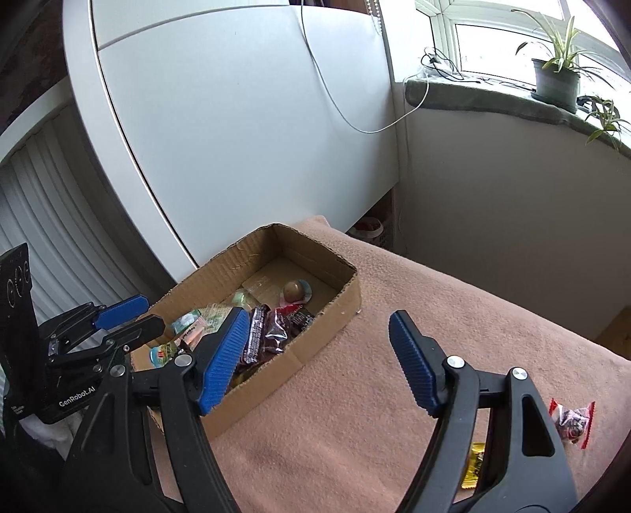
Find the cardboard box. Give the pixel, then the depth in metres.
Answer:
(335, 316), 0.231 metres

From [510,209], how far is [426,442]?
0.608m

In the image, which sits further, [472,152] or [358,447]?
[472,152]

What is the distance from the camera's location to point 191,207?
0.969 ft

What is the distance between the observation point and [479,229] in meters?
0.601

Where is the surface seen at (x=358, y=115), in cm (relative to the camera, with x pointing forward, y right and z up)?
(48.1, 9.3, 29.9)

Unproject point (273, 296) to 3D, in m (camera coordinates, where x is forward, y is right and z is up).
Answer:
(0.311, -0.056, -0.061)

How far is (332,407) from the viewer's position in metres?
0.198

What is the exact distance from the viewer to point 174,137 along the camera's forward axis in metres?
0.241

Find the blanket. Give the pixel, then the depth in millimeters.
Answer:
[394, 395], 193 millimeters

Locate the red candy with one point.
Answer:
(574, 422)

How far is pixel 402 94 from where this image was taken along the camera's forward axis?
527 mm

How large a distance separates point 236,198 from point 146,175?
0.143 m

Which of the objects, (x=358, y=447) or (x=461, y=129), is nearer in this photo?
(x=358, y=447)

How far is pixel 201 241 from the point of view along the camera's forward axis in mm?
323

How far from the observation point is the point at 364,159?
0.553m

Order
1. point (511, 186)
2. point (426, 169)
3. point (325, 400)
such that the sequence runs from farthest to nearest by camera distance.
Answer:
point (426, 169), point (511, 186), point (325, 400)

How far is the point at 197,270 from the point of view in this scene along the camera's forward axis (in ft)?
0.960

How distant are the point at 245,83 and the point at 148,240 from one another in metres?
0.252

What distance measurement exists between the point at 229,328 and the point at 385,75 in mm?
675
